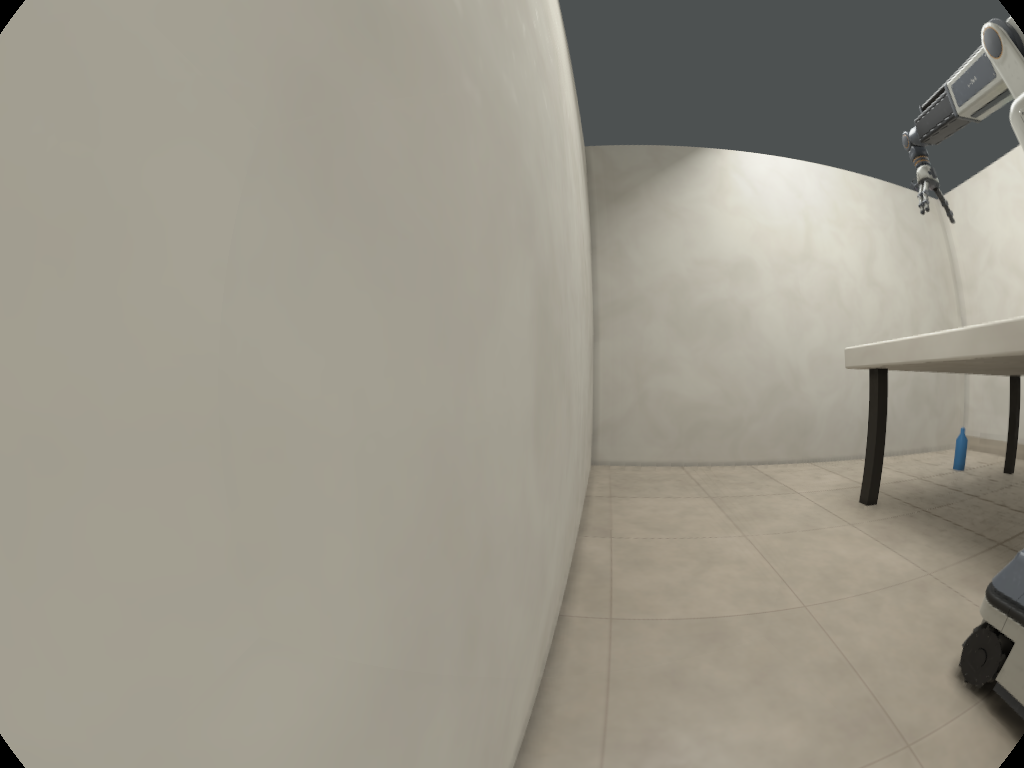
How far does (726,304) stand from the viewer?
2.188 meters

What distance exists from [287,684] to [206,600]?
37mm

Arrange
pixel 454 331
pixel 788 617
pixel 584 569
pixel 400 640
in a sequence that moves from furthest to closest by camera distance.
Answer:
1. pixel 584 569
2. pixel 788 617
3. pixel 454 331
4. pixel 400 640

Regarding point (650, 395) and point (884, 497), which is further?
point (650, 395)

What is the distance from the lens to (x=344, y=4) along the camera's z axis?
0.067 metres

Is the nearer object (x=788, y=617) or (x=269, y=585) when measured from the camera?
(x=269, y=585)

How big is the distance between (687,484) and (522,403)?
1.841m

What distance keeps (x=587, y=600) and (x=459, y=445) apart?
0.823m

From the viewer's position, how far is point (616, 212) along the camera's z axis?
7.769ft

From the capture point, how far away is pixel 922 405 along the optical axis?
5.603ft

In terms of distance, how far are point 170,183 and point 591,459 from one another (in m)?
2.502

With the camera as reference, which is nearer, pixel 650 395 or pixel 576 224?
pixel 576 224

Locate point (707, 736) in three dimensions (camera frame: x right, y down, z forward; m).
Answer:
(0.296, 0.534, 0.328)

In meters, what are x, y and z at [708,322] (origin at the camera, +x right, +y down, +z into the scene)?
(1.302, -0.408, 2.222)

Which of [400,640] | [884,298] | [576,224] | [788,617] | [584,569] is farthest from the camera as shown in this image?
[884,298]

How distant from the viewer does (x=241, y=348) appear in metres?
0.064

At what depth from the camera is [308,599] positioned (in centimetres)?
7.8

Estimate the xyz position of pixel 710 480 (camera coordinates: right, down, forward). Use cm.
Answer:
(112.3, 54.6, 186.3)

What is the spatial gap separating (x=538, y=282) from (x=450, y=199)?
245 mm

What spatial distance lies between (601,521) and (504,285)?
130.3 centimetres

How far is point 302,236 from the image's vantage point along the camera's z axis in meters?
0.079

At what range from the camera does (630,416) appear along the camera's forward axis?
2352mm

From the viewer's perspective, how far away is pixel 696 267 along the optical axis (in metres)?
2.237
